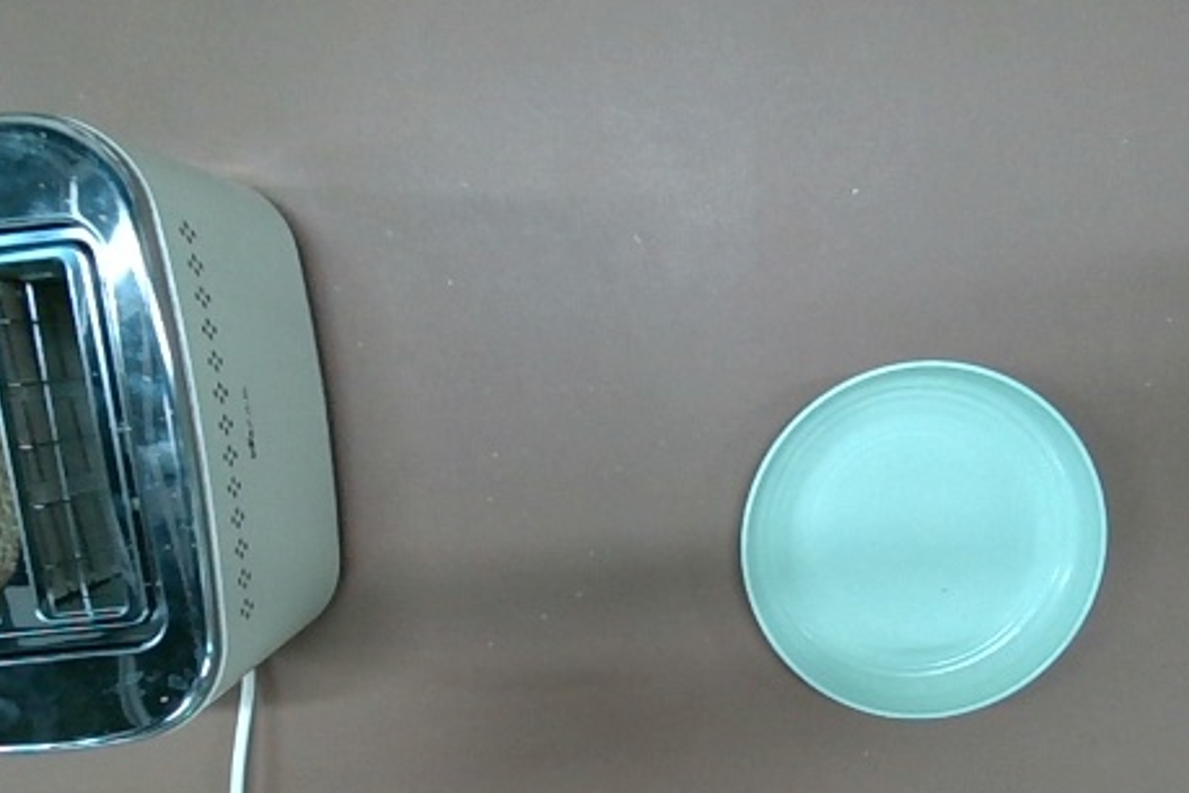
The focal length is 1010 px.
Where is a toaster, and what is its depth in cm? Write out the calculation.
Location: (112, 291)
Opposite edges: (21, 114), (119, 739)
Span in pixels = sqrt((119 - 21)^2 + (739 - 114)^2) = 633 px
Real span: about 24.1 cm
Distance = focal length * real span / span in pixels = 1010 * 24.1 / 633 = 38.5 cm
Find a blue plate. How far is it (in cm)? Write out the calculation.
Location: (923, 524)
Opposite edges: (742, 539), (1104, 539)
Span in pixels = 1104 - 742 = 362 px
Real span: about 19.9 cm
Distance = focal length * real span / span in pixels = 1010 * 19.9 / 362 = 55.5 cm
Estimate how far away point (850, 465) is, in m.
0.556
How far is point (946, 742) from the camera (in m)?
0.586
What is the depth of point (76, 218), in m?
0.369
